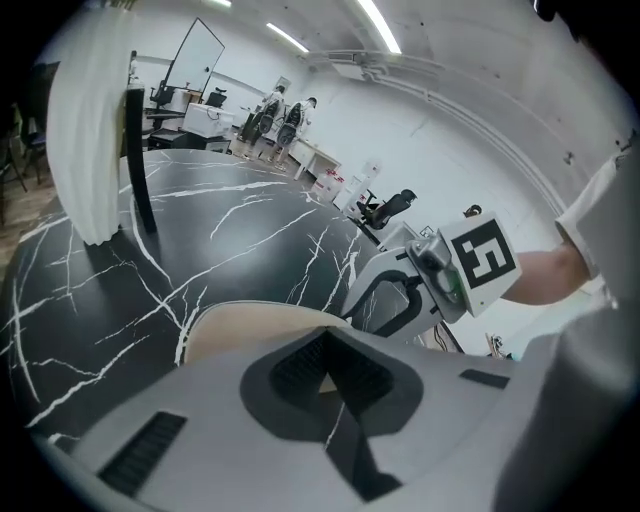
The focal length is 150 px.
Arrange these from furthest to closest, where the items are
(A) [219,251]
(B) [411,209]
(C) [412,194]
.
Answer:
1. (B) [411,209]
2. (C) [412,194]
3. (A) [219,251]

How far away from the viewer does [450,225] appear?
0.397 ft

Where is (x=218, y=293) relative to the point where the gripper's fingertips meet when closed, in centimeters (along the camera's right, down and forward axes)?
(-11.9, -1.1, 2.9)

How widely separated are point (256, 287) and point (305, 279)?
0.257 feet

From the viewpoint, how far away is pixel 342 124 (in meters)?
2.955

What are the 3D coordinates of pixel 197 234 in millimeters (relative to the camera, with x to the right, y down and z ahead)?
(-166, -25, 165)

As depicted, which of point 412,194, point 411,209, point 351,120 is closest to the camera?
point 412,194

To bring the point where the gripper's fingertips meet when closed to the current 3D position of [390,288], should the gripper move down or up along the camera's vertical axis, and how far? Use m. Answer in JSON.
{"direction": "down", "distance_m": 0.040}

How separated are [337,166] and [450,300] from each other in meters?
3.671

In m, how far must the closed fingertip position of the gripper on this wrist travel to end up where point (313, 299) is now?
0.104

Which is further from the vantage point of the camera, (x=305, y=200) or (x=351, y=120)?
(x=351, y=120)

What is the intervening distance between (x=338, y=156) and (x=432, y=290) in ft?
12.453

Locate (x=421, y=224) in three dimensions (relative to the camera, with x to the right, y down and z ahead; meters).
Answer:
(1.711, -0.506, 2.330)

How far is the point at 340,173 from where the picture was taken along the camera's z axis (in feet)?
10.416

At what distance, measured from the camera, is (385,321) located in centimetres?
26.9

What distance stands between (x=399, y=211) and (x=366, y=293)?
2.340 meters

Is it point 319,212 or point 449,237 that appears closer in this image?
point 449,237

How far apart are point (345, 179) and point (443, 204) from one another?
2.024 metres

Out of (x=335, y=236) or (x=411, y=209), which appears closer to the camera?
(x=335, y=236)

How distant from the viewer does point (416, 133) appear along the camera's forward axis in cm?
212.4

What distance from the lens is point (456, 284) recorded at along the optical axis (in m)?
0.125

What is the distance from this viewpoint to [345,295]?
10.10 inches

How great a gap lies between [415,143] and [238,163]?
10.557 ft

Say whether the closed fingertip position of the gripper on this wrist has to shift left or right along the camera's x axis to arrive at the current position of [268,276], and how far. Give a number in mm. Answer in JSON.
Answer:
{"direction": "left", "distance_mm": 81}

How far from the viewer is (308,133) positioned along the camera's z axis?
3.535 meters

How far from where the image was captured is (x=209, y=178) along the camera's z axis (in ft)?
0.832

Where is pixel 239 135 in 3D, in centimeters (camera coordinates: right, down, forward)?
(-214.1, -302.7, 297.3)
